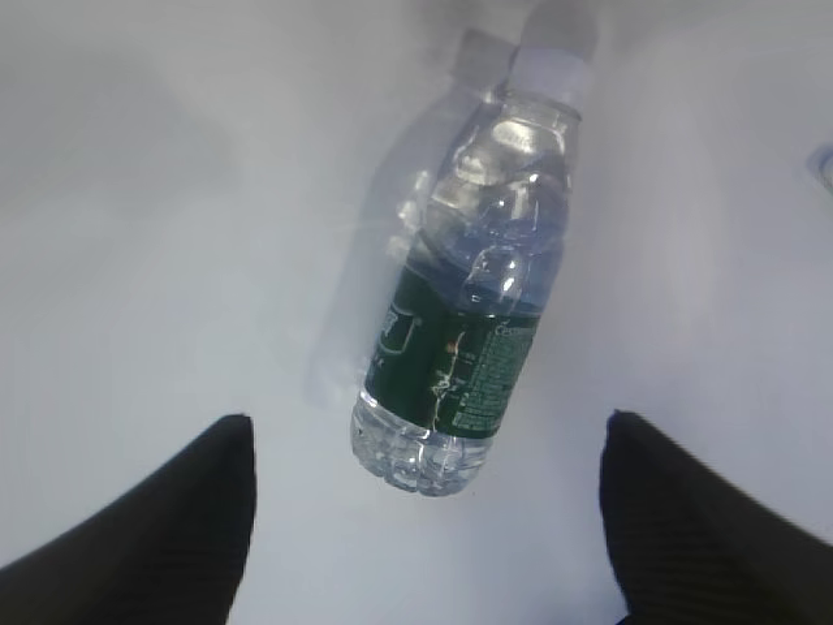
[request] Is the bottle at (475, 300) at a distance of less than 9 centimeters from the tips of the gripper fingers? Return a boolean.
[reply] False
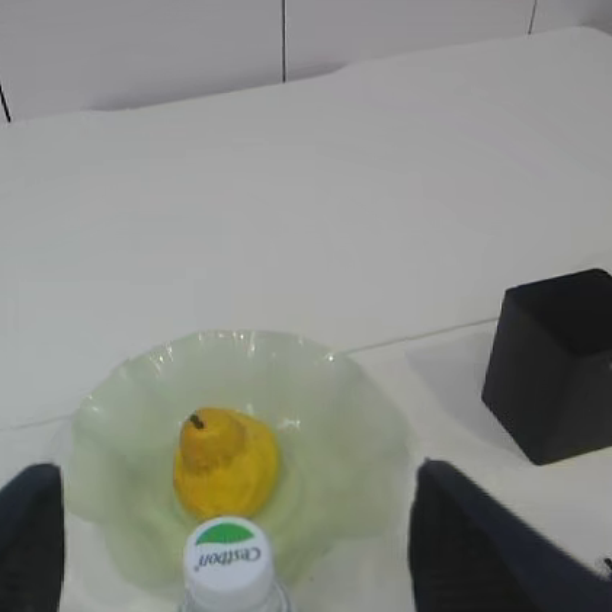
[request] Is the bottle cap at (230, 556) at a distance of less than 30 centimeters from the tips of the gripper fingers? Return a boolean.
[reply] True
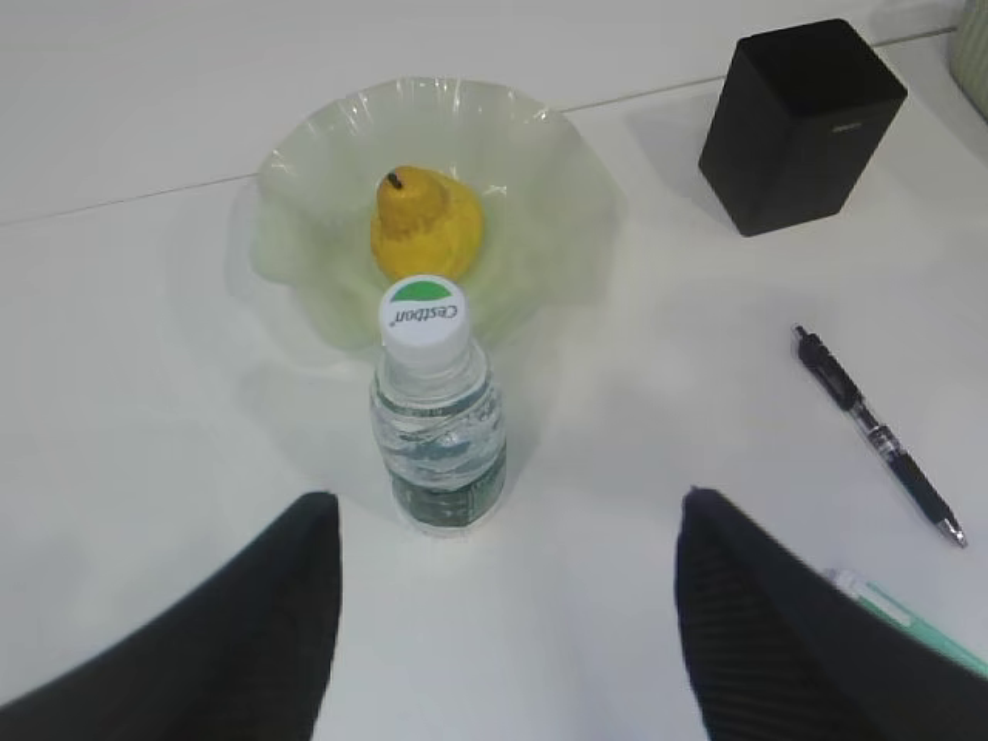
[request] Is the lumpy yellow pear at (425, 229) at a distance of less than 16 centimeters from the tips of the gripper fingers? Return a boolean.
[reply] False
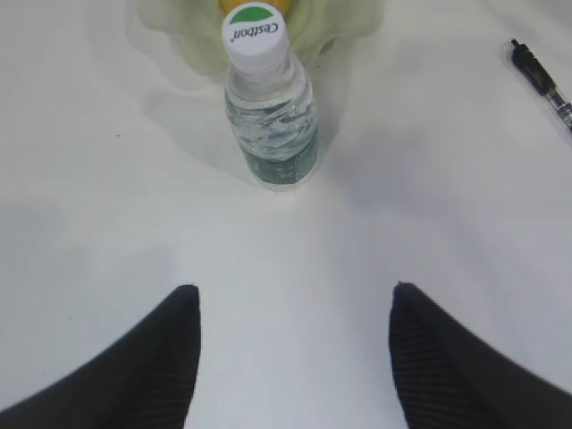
[request] Is the bottle at (270, 117) at a distance of less than 39 centimeters from the tips of the gripper fingers? Return a boolean.
[reply] True
